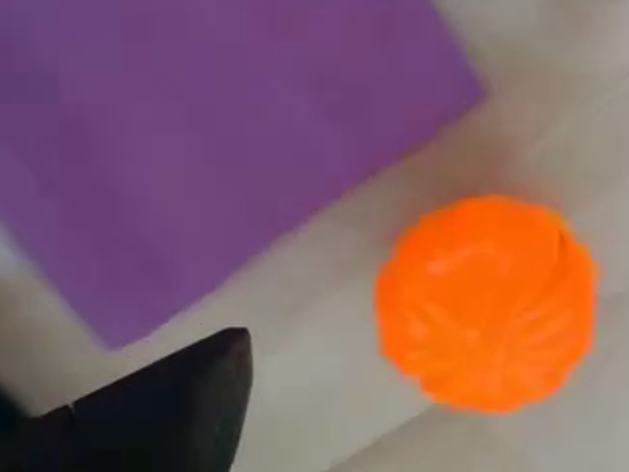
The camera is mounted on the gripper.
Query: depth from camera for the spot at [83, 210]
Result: Roughly 17.5 centimeters from the viewpoint.
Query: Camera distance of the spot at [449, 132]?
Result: 16.1 centimeters, roughly.
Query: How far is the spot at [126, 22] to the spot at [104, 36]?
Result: Somewhere around 0.6 centimeters.
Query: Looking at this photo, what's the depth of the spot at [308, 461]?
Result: It's roughly 20.4 centimeters from the lens.
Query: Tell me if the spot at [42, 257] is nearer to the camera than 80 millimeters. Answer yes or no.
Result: no
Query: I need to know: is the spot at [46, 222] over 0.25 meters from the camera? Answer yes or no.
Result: no
